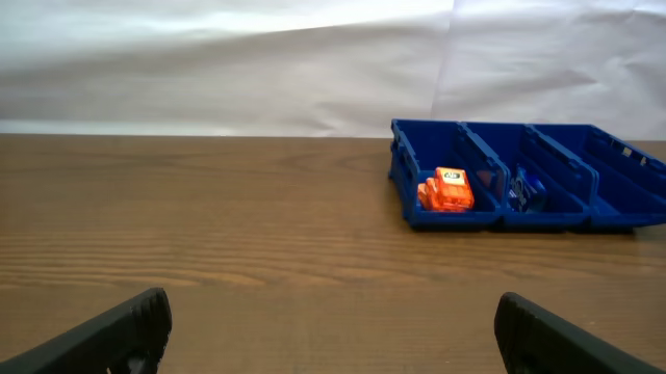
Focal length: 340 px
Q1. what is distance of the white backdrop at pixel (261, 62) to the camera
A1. 54.8 cm.

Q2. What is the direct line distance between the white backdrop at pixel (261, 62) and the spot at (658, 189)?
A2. 55.2 cm.

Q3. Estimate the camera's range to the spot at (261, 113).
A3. 59.3 cm.

